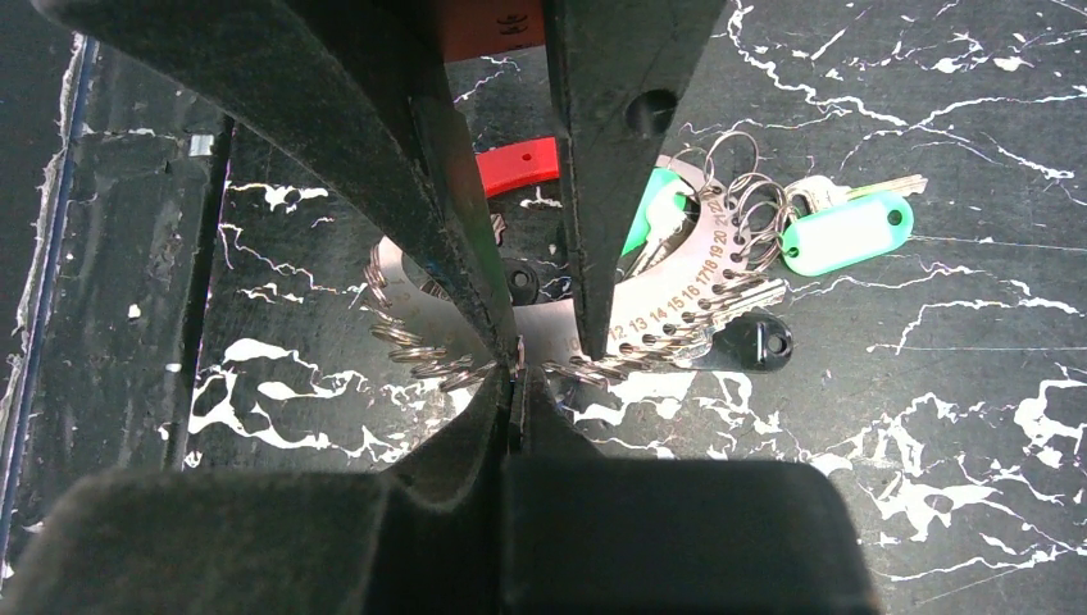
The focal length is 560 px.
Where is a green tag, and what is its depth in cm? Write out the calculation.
Location: (854, 231)
Edge pixels: (784, 254), (911, 212)
Apparent span = √((911 - 784)² + (254 - 212)²) = 134 px
Actual span ≈ 4.8 cm
Depth = focal length · actual span / apparent span = 560 · 4.8 / 134 = 20.1 cm
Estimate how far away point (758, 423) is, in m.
0.201
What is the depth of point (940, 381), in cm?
19.8
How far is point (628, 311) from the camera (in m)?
0.170
